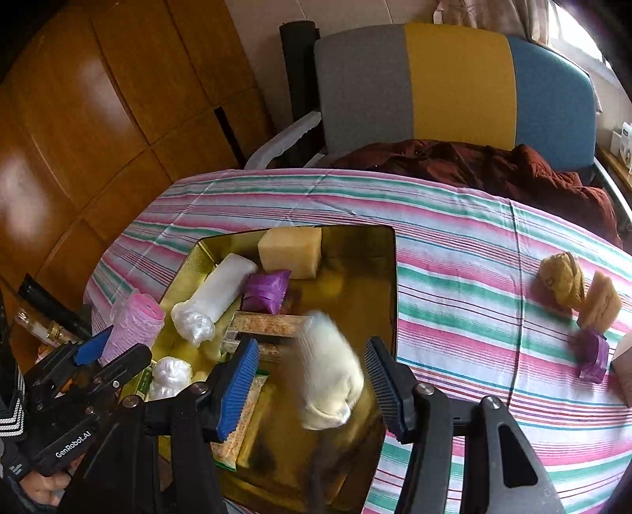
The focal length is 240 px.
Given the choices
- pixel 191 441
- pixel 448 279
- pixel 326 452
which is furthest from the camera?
pixel 448 279

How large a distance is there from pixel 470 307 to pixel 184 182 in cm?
81.2

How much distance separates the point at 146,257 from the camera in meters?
0.450

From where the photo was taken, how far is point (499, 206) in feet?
0.938

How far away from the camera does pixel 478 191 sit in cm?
31.6

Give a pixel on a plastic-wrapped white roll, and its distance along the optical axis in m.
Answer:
(215, 301), 0.279 m

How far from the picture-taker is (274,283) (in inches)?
10.17

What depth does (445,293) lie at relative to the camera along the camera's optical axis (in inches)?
9.06

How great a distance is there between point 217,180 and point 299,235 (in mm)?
448

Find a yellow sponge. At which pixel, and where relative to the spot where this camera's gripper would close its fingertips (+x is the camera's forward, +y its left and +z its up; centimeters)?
(290,253), offset (13.0, 2.5, 6.2)

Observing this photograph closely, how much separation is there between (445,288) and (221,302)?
258mm

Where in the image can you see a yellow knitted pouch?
[563, 285]

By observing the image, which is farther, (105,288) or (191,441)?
(105,288)

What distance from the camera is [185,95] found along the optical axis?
29.89 inches

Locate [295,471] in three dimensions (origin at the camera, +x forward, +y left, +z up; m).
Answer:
(0.157, 0.015, -0.165)

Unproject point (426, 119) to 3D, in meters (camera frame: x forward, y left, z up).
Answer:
(0.596, -0.362, 0.504)

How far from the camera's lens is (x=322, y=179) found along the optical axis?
1.354ft

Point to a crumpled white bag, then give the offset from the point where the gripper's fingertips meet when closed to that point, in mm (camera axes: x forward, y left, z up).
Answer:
[170,376], offset (68, 143, -62)

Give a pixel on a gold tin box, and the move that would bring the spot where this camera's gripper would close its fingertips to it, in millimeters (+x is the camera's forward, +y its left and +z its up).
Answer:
(363,253), offset (143, -57, 63)

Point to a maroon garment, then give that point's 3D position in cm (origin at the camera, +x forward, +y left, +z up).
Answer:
(494,166), at (45.4, -47.4, 28.9)

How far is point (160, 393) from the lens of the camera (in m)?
0.193

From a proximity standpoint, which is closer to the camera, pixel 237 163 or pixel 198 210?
pixel 198 210

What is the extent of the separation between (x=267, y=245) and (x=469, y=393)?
0.256m
